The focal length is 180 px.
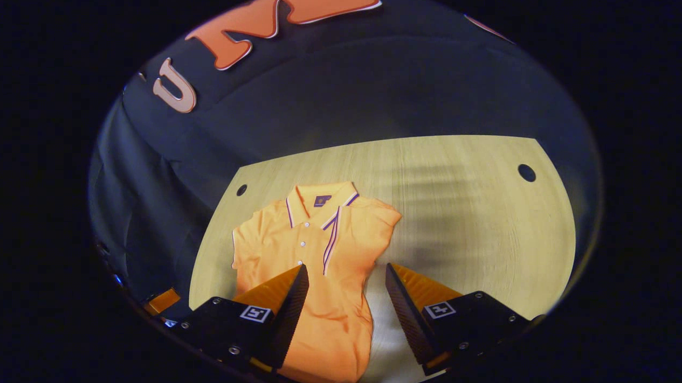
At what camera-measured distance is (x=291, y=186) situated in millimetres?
450

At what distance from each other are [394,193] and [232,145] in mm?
576

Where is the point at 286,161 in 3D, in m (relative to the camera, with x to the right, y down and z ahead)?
(-0.179, -0.112, 0.538)

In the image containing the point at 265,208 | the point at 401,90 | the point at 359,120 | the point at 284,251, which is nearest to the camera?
the point at 401,90

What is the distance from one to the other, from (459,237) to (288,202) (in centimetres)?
36.2

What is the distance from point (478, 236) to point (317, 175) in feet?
1.247

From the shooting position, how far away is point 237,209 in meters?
0.483

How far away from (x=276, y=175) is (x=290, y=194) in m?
0.141

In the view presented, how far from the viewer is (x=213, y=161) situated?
22.39 inches

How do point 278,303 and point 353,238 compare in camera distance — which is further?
point 353,238

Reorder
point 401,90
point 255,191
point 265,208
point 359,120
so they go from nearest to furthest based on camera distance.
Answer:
point 401,90
point 359,120
point 265,208
point 255,191

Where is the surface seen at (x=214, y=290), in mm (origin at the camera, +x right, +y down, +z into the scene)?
(-356, 312, 310)

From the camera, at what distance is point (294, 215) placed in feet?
1.224

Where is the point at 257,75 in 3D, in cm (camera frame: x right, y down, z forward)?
(-16.4, -26.1, 23.8)

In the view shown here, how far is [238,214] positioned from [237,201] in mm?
70

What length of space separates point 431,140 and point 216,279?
2.336 ft

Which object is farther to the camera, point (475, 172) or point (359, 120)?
point (359, 120)

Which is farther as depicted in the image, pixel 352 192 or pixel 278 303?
pixel 352 192

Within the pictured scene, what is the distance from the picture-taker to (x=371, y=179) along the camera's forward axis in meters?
0.361

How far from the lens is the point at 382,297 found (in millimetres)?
204

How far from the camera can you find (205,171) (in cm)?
58.0

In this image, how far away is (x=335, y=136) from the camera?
434mm

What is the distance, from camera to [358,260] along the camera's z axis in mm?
243
